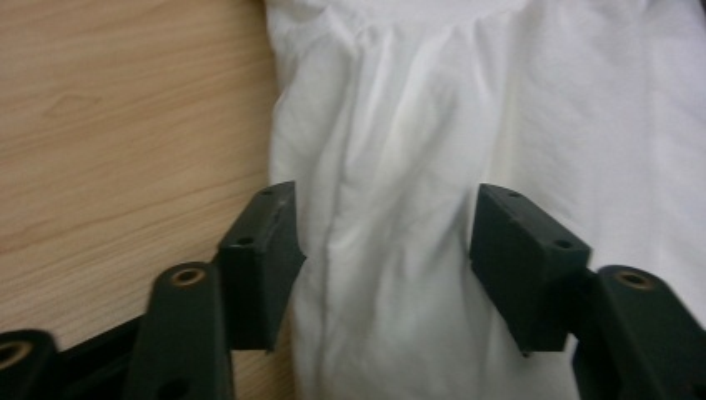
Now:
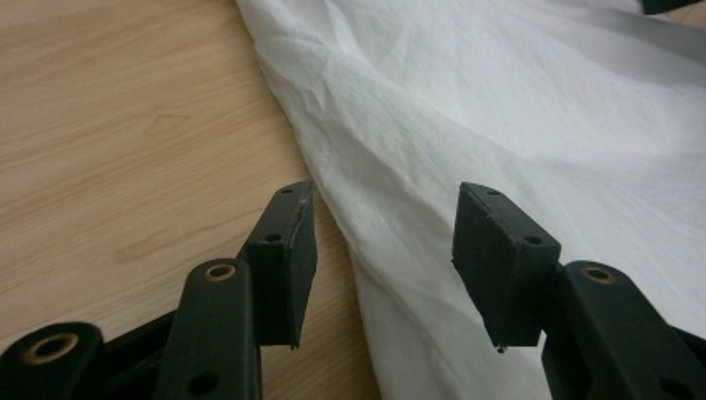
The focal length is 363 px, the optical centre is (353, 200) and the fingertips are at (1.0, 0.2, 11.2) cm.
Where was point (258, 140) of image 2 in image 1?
[177, 127]
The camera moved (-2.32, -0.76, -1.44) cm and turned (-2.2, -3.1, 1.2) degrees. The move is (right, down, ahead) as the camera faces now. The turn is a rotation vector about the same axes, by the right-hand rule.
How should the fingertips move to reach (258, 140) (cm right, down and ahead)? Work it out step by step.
Match in image 1: (177, 127)
Lens distortion: small
Without the rotation = (177, 127) rotated by (2.2, 3.1, -1.2) degrees = (198, 118)
Disparity in x = 198 - 258 = -60 px
Pixels from centre = 198 - 353 = -155 px
Depth = (focal length · move right - pixels from centre · move ahead) / disparity = (363 · (-2.32) - (-155) · (-1.44)) / (-60) = (-842.16 - 223.2) / (-60) = -1065.36 / (-60) = 17.8 cm
Right of the camera = (x - centre x) · depth / focal length = (258 - 353) · 17.8 / 363 = -4.7 cm
Down from the camera = (y - centre y) · depth / focal length = (140 - 200) · 17.8 / 363 = -2.9 cm
Offset = (right, down, depth) - fingertips = (-4.7, -2.9, 17.8) - (1.0, 0.2, 11.2) = (-5.7, -3.1, 6.6) cm
Would the fingertips close on that exact spot? no
